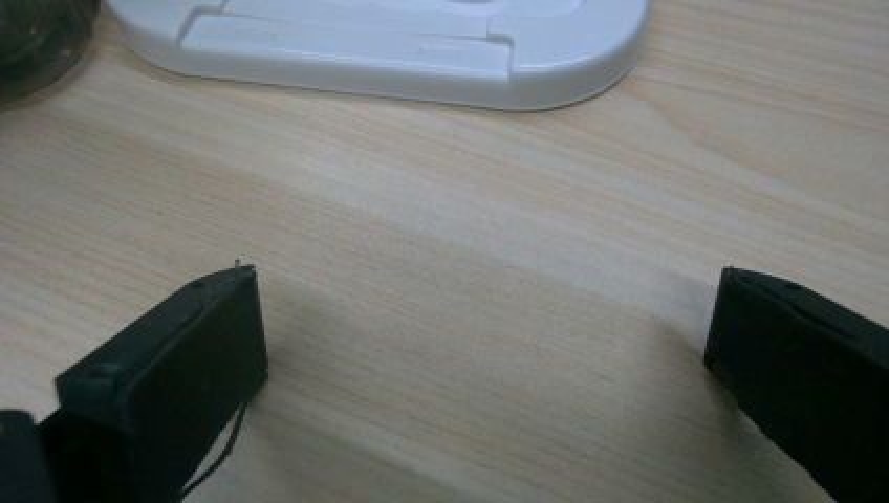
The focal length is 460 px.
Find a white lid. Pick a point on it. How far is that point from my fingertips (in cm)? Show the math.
Where the fingertips would meet: pixel (479, 277), depth ~ 11.2 cm
White lid: pixel (516, 55), depth ~ 12.3 cm
Forward = object depth - fingertip depth = 12.3 - 11.2 = 1.1 cm
Right of the fingertips ~ 1.1 cm
Down from the fingertips ~ -5.9 cm
Total distance = sqrt(forward**2 + right**2 + down**2) = sqrt(1.1**2 + 1.1**2 + (-5.9)**2) = 6.1 cm
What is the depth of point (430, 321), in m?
0.102
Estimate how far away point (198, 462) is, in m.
0.065
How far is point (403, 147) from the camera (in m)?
0.124
